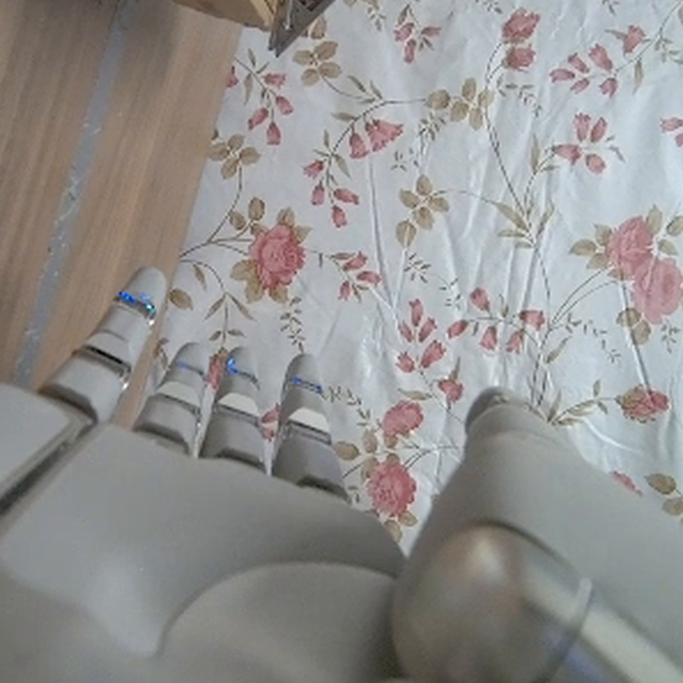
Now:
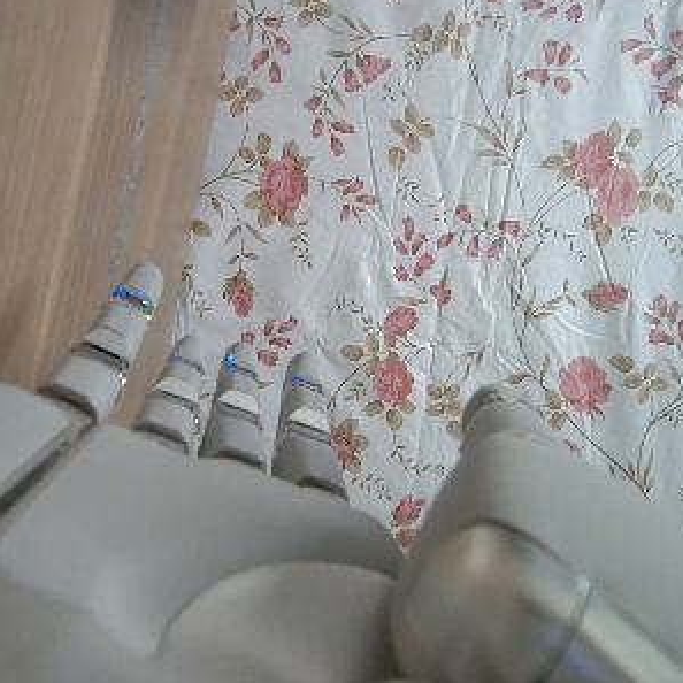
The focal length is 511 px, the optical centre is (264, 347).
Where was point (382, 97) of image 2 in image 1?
[392, 166]
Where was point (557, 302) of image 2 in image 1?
[587, 407]
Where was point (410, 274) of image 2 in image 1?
[416, 365]
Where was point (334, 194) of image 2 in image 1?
[333, 269]
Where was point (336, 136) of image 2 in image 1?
[338, 206]
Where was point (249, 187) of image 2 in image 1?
[238, 256]
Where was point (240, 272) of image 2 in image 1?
[221, 350]
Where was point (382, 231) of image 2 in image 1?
[386, 313]
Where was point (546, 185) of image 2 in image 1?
[575, 273]
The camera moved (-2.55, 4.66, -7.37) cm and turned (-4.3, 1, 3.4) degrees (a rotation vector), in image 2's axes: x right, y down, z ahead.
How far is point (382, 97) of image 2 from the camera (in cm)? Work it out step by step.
In image 1: (392, 166)
Lens distortion: small, but non-square pixels can throw off triangulation
Depth ≈ 58.7 cm
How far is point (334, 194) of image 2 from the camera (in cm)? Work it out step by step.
In image 1: (333, 269)
Lens distortion: small, but non-square pixels can throw off triangulation
Depth ≈ 58.9 cm
